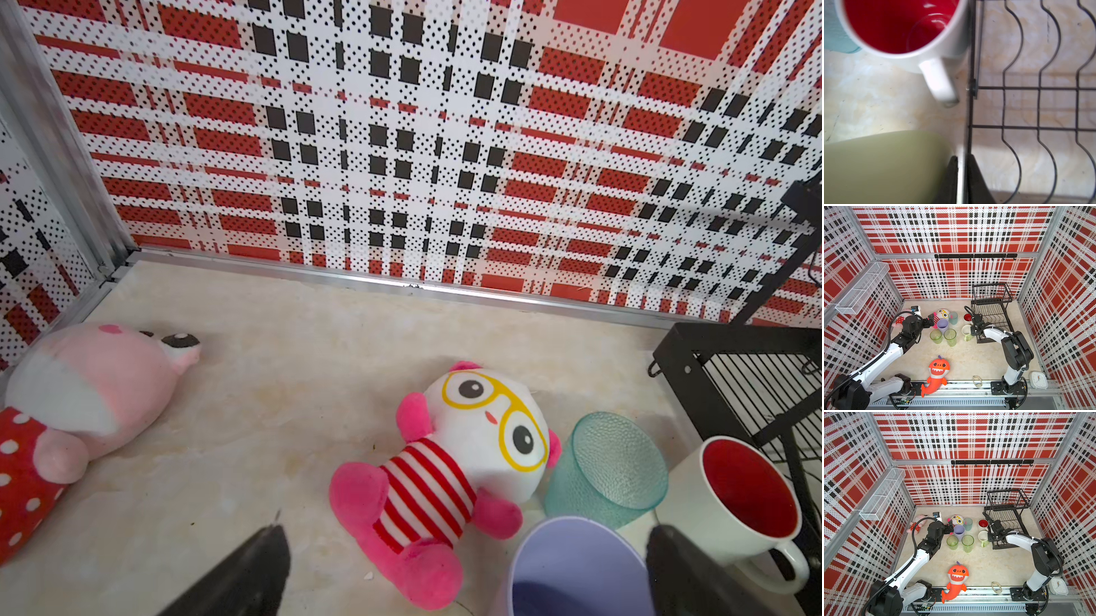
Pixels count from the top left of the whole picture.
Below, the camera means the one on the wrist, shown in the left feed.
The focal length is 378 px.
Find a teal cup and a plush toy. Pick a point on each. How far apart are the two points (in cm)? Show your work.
Teal cup: pixel (608, 465), depth ≈ 28.5 cm
Plush toy: pixel (478, 443), depth ≈ 30.0 cm
Difference in the image plane ≈ 9.7 cm
Depth difference = 30.0 - 28.5 = 1.5 cm
Straight-line distance = sqrt(difference in the image plane^2 + depth difference^2) = sqrt(9.7^2 + 1.5^2) = 9.8 cm
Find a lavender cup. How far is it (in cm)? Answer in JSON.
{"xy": [566, 582], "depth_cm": 26.1}
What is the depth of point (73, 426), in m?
0.262
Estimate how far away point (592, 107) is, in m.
0.425
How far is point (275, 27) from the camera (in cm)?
35.9
